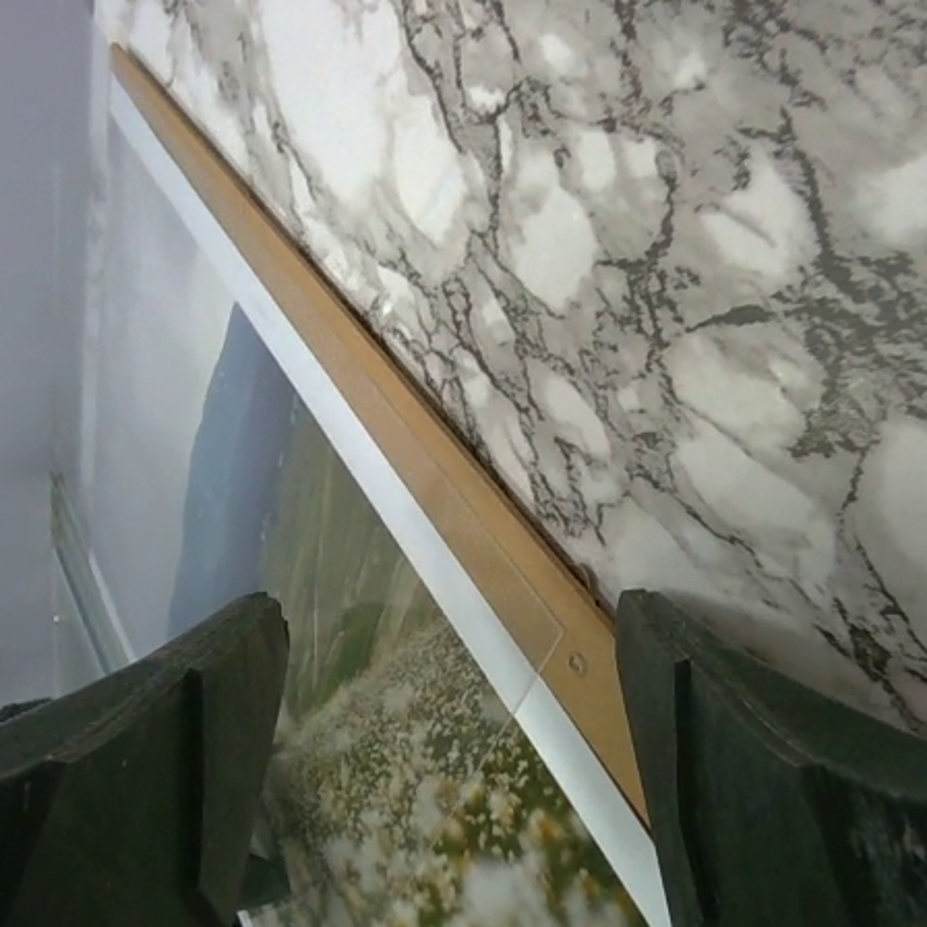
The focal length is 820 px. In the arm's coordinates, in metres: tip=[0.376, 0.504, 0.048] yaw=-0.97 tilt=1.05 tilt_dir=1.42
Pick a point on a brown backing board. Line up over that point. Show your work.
Brown backing board: pixel (555, 621)
Where the gripper would land: (561, 577)
Gap right in the image ≈ 0.000 m
Gap up in the image ≈ -0.009 m
Image right, in the arm's axes = (cos(yaw), sin(yaw)) = (cos(-0.97), sin(-0.97)) = (0.565, -0.825)
Image up, in the arm's axes = (-sin(yaw), cos(yaw)) = (0.825, 0.565)
Move = gap right · image right + gap up · image up = 0.000 · (0.565, -0.825) + (-0.009) · (0.825, 0.565) = (-0.007, -0.005) m
Target = tip + move = (0.376, 0.504) + (-0.007, -0.005) = (0.369, 0.499) m
Length of the move = √((-0.007)² + (-0.005)²) = 0.009 m
Lined up before moving (within 0.02 m)? 0.009 < 0.02, so yes
